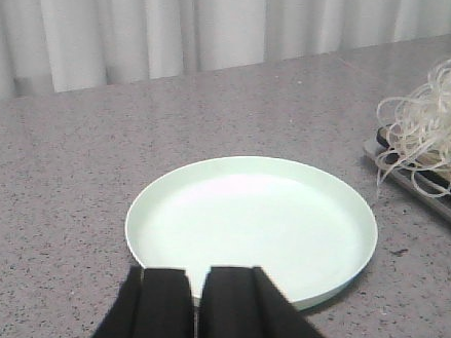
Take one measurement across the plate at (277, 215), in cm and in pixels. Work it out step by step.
True size: about 17.8 cm
Edges: (125, 224), (376, 237)
Size in the image = sqrt((376 - 125)^2 + (237 - 224)^2) = 251 px
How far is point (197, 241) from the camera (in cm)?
37.8
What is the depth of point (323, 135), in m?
0.53
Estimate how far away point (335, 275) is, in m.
0.34
